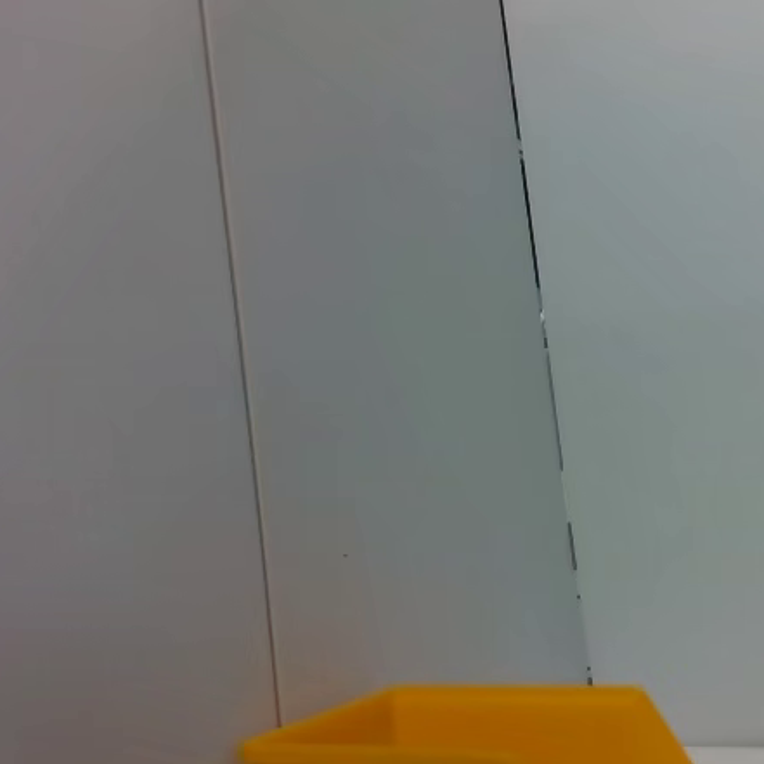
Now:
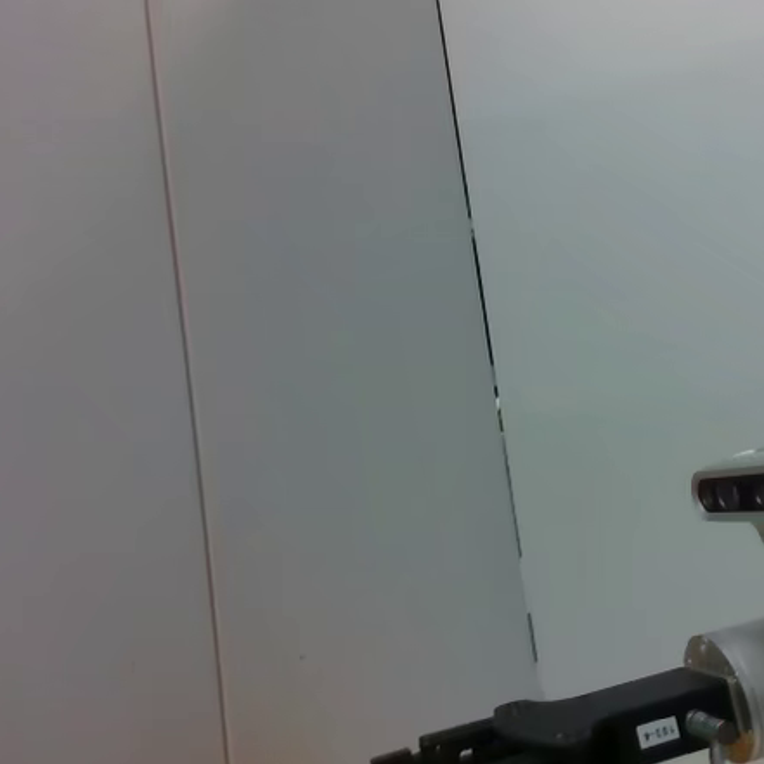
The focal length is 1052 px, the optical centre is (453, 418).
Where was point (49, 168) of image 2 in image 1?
[98, 62]
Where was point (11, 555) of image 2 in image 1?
[68, 446]
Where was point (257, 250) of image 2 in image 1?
[304, 152]
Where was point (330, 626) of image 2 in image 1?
[374, 528]
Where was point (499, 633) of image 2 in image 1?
[540, 542]
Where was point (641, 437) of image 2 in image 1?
[688, 350]
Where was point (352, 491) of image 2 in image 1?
[397, 397]
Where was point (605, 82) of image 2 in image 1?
out of view
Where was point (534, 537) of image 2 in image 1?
[576, 450]
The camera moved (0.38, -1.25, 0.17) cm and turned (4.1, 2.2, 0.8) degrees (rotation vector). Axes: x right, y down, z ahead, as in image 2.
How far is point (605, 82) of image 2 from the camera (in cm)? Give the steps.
In image 1: out of view, so can't triangulate
Depth by eye ≈ 98.7 cm
